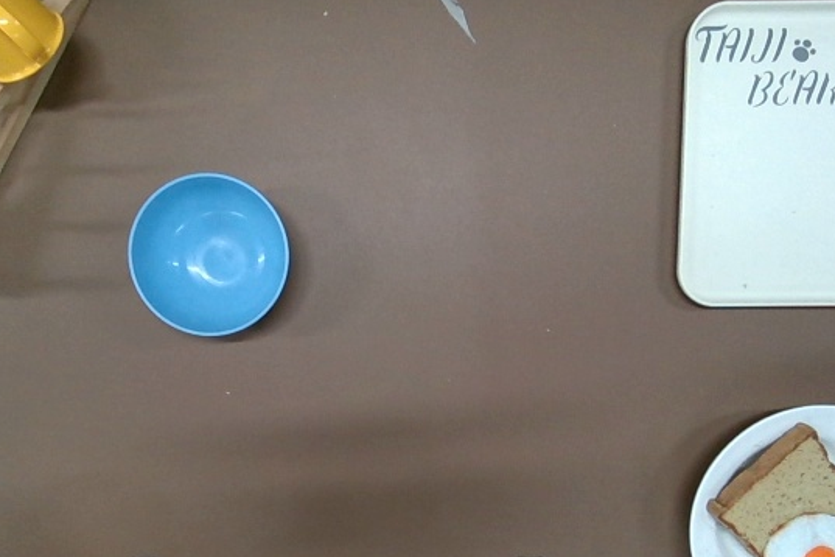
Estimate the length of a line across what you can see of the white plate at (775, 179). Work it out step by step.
Real size ≈ 26.8 cm
Edge pixels: (774, 2), (774, 305)
Size in pixels = 305 - 2 = 303 px
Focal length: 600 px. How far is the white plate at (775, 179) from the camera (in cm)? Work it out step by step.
Distance = focal length × real size / size in pixels = 600 × 26.8 / 303 = 53.1 cm
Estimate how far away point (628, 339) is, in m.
0.56
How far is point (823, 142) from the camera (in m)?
0.54
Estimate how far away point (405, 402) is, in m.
0.56
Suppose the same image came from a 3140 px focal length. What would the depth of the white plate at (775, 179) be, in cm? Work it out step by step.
Distance = focal length × real size / size in pixels = 3140 × 26.8 / 303 = 277.7 cm
